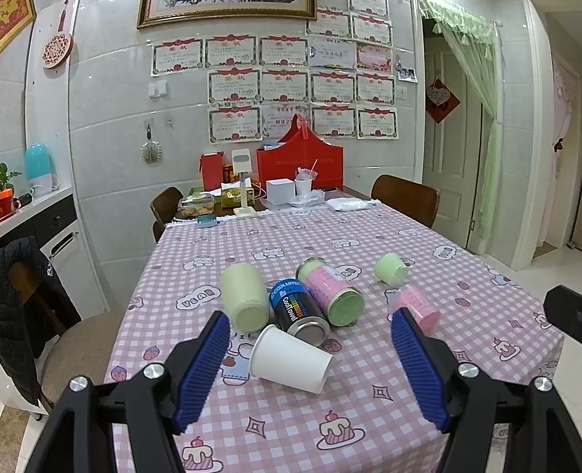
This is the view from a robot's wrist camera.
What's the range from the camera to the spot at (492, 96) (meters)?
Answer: About 1.61 m
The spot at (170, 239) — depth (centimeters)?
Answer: About 81 cm
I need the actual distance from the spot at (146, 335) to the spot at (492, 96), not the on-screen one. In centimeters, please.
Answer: About 255 cm
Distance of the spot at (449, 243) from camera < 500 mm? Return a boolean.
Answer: False
